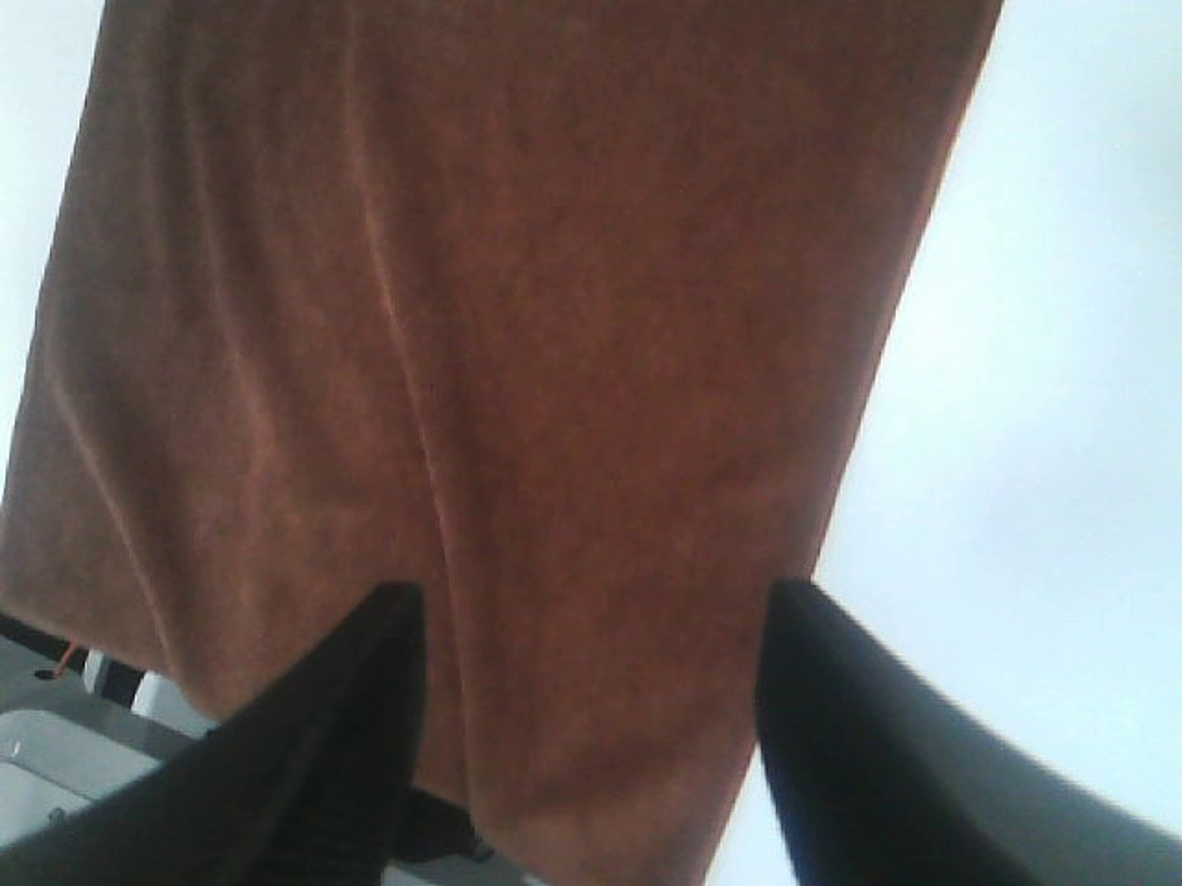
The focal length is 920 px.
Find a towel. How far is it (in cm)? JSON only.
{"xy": [518, 331], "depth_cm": 32.5}
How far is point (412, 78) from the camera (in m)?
0.333
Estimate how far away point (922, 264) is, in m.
0.304
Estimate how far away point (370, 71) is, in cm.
33.6
